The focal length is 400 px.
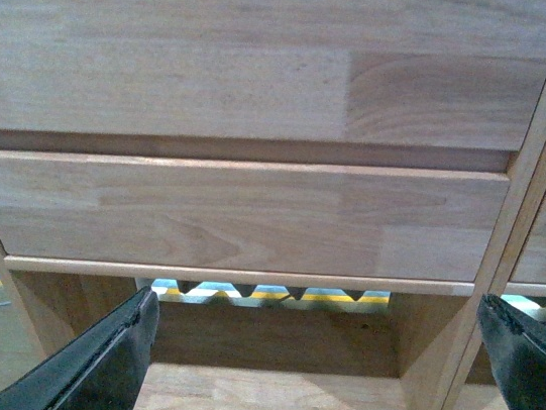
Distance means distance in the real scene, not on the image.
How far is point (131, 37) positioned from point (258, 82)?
0.114 meters

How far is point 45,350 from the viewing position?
0.580 m

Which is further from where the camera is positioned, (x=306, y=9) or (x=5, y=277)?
(x=5, y=277)

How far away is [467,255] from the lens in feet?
1.424

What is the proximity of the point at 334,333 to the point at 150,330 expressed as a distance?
81.6 cm

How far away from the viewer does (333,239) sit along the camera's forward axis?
43.6 cm

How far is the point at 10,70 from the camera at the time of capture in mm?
371

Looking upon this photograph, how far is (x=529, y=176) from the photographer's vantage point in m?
0.381

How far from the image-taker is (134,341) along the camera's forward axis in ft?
0.283

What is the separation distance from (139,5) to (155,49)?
0.115 feet

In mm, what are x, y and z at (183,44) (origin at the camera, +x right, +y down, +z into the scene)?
(-76, -136, 348)

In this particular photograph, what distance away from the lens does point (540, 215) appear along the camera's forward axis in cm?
40.6

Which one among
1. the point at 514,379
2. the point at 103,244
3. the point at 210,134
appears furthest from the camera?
the point at 103,244

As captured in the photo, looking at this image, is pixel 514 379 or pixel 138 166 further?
pixel 138 166

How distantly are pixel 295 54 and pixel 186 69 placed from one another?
3.77 inches

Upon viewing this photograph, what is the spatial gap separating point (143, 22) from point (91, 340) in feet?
1.068

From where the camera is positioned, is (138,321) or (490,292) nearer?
(138,321)

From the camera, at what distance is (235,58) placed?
1.145 ft

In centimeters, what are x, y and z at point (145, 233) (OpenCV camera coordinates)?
(-14.3, 3.3, 45.6)

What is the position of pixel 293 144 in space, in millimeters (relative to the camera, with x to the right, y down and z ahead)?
(19, -57, 387)

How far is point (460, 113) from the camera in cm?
35.5

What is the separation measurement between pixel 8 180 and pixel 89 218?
0.295ft

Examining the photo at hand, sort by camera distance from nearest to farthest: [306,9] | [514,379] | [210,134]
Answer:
1. [514,379]
2. [306,9]
3. [210,134]
